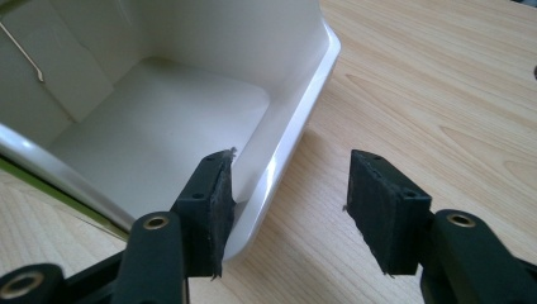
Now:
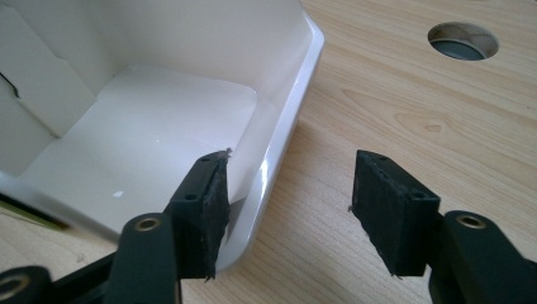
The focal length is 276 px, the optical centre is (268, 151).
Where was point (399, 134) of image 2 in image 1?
[509, 185]
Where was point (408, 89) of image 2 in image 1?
[514, 133]
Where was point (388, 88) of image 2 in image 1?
[490, 129]
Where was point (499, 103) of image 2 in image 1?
out of view
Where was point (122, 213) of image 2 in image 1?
hidden
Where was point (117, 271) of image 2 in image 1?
on the gripper
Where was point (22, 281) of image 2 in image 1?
on the gripper
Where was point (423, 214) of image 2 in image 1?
on the gripper
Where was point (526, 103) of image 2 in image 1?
out of view
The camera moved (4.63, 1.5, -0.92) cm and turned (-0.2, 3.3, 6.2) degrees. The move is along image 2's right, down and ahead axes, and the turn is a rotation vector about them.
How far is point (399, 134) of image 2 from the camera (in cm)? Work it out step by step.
Match in image 1: (509, 185)
Lens distortion: small
Corrected for the turn = (509, 185) rotated by (0.2, -3.3, -6.2) degrees = (484, 158)
Shift in x = 484 - 399 = 85 px
Pixels from centre = 484 - 268 = 216 px
Depth = (focal length · move right - pixels from centre · move ahead) / shift = (276 · 4.63 - 216 · (-0.92)) / 85 = (1277.88 - (-198.72)) / 85 = 1476.6 / 85 = 17.4 cm
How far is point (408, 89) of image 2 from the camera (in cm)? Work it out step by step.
Match in image 1: (514, 133)
Lens distortion: small
Corrected for the turn = (514, 133) rotated by (0.2, -3.3, -6.2) degrees = (484, 109)
Shift in x = 484 - 408 = 76 px
Pixels from centre = 484 - 268 = 216 px
Depth = (focal length · move right - pixels from centre · move ahead) / shift = (276 · 4.63 - 216 · (-0.92)) / 76 = (1277.88 - (-198.72)) / 76 = 1476.6 / 76 = 19.4 cm
